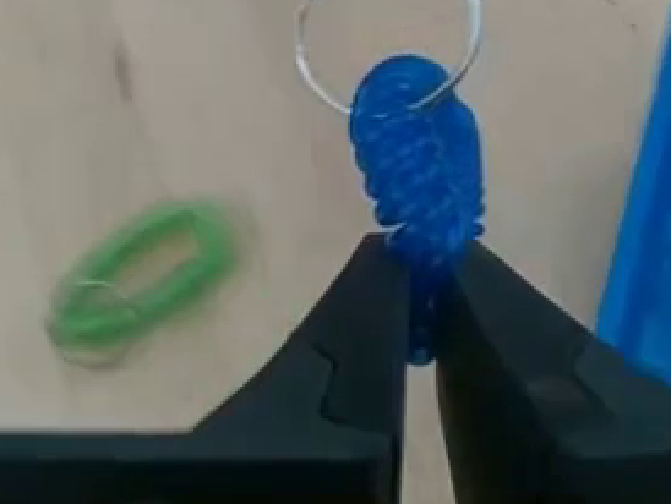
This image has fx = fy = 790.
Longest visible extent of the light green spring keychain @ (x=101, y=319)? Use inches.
2.4 in

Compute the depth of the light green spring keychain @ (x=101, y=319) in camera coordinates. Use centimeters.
22.9 cm

